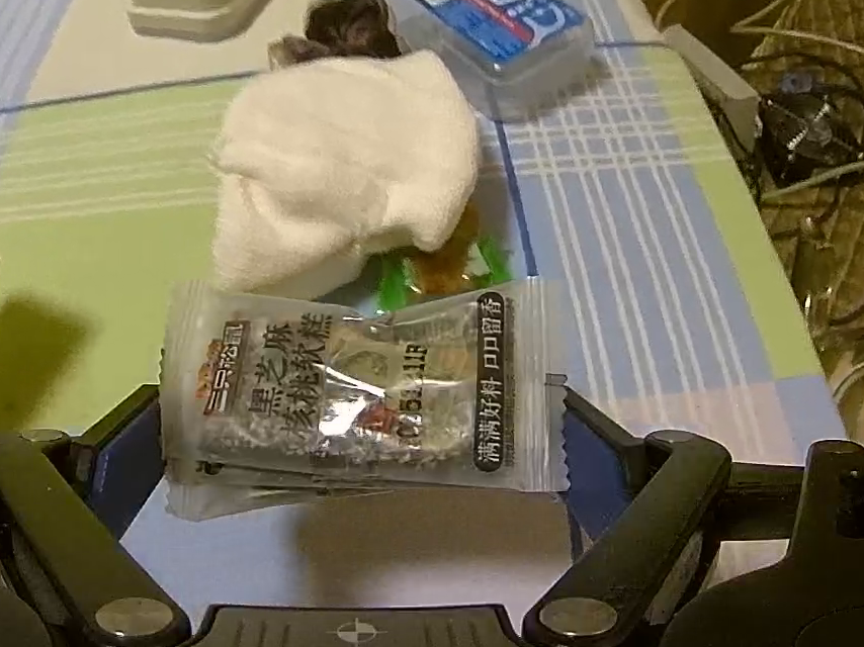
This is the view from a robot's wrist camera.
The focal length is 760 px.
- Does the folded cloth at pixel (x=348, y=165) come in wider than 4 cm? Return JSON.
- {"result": true}
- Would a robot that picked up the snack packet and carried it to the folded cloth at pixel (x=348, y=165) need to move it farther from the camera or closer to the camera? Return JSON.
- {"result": "farther"}
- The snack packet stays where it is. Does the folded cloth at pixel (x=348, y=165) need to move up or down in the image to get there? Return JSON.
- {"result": "down"}
